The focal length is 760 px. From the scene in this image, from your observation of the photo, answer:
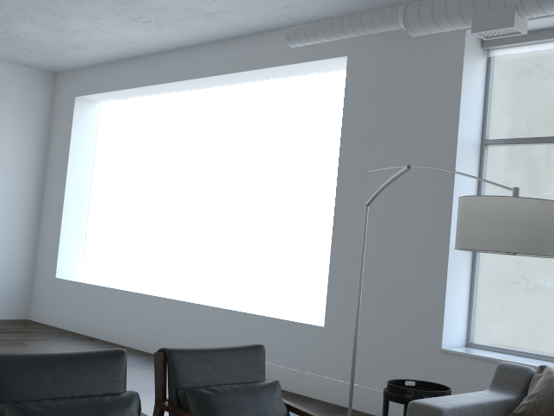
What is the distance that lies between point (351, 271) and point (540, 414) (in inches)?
102

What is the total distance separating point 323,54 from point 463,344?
274cm

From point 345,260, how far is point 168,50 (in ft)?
11.4

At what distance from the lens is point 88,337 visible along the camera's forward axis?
349 inches

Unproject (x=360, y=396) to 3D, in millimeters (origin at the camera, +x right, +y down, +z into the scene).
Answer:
(654, 1468, 5951)

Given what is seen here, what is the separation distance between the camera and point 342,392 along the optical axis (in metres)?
6.09

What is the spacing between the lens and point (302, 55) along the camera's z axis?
22.4 ft

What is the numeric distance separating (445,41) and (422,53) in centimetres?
21

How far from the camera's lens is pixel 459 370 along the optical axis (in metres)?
5.35

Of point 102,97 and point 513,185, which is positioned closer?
point 102,97

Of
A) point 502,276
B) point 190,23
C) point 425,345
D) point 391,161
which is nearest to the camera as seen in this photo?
point 425,345

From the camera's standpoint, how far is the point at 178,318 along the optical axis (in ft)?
25.4

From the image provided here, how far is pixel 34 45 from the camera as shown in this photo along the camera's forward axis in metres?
8.71

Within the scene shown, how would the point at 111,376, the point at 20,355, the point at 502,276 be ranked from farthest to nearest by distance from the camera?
the point at 502,276
the point at 111,376
the point at 20,355

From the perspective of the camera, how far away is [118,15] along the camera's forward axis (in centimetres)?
717

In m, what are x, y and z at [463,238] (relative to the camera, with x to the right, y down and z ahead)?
(0.70, 0.11, 2.84)

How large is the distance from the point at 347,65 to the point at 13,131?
522cm

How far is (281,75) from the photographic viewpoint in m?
7.42

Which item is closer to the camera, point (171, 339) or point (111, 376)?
point (111, 376)

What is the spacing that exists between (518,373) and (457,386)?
1270 millimetres

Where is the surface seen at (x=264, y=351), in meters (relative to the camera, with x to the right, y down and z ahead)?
(-0.07, 0.75, 4.02)

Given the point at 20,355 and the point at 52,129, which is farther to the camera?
the point at 52,129

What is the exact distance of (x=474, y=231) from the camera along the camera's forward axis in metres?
2.78
